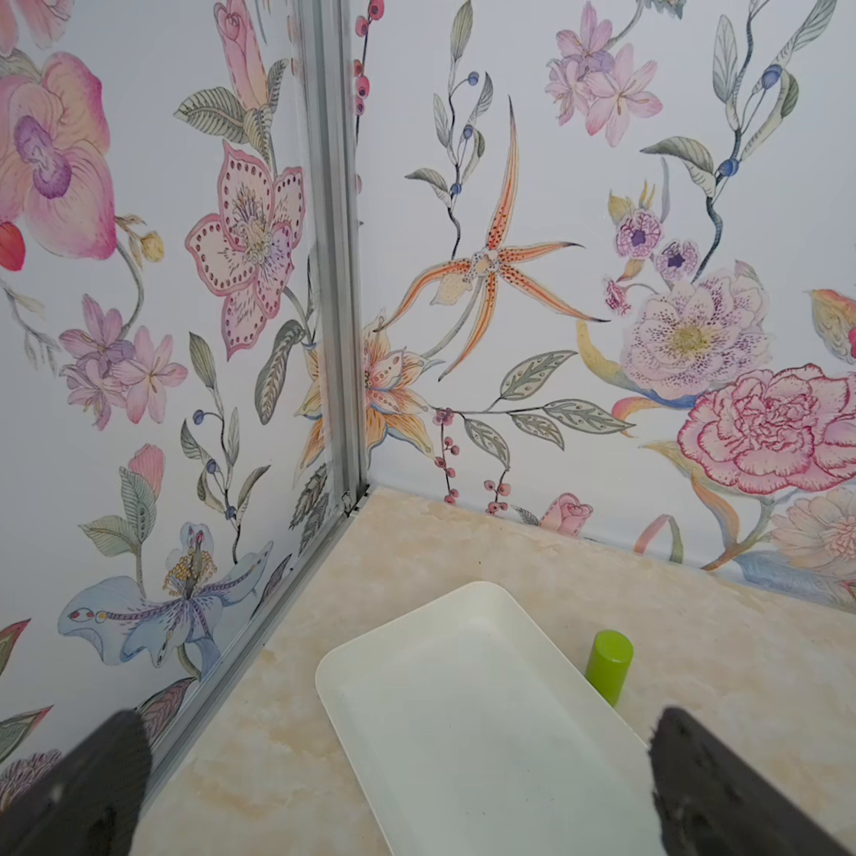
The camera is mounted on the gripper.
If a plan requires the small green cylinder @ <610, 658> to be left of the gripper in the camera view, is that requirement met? no
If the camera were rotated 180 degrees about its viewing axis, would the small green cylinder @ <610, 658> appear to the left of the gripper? yes
